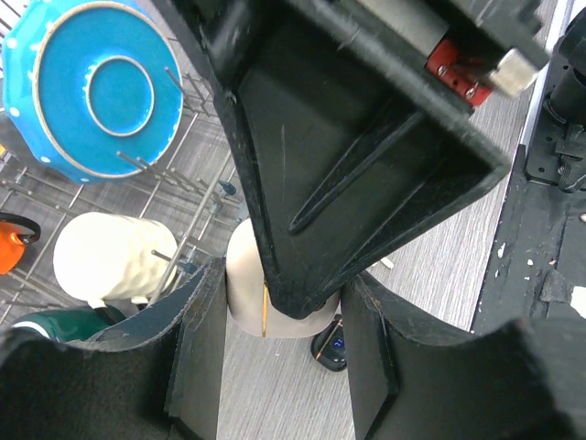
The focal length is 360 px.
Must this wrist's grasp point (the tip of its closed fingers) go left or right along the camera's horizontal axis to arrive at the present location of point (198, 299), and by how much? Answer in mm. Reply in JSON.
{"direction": "left", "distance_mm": 23}

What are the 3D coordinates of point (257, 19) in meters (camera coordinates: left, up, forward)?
(0.007, 0.038, 0.067)

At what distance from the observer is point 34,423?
0.039 m

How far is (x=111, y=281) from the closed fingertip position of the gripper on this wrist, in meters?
0.238

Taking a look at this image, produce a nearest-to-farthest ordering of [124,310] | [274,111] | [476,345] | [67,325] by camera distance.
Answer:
[476,345] < [274,111] < [67,325] < [124,310]

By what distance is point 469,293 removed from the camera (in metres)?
0.367

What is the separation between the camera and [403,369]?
0.064 metres

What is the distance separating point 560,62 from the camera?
1.361 feet

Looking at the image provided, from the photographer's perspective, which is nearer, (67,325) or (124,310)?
(67,325)

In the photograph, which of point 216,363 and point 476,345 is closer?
point 476,345

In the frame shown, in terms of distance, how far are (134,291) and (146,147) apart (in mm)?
167

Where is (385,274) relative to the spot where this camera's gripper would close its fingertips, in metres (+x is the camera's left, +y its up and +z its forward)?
(-0.102, -0.039, 0.241)

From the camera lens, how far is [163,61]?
15.61 inches

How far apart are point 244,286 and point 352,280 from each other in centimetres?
3.9

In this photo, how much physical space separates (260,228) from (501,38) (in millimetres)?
69

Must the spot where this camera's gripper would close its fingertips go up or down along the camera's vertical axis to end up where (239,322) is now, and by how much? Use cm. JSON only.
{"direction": "down", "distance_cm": 2.0}

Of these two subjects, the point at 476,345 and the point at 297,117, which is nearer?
the point at 476,345

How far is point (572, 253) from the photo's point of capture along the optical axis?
0.357m

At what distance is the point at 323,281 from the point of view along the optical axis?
0.363 ft

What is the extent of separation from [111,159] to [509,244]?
430 millimetres

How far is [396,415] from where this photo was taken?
0.072 m

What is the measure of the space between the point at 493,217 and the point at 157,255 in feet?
1.167

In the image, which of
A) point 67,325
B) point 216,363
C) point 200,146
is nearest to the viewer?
point 216,363

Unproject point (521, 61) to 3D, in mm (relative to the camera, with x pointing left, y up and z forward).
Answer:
(-45, 31, 70)

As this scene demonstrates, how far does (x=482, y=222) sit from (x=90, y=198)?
1.626 feet

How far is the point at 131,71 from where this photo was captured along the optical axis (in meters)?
0.368

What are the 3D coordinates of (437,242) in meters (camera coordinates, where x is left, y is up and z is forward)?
(-0.156, -0.022, 0.391)
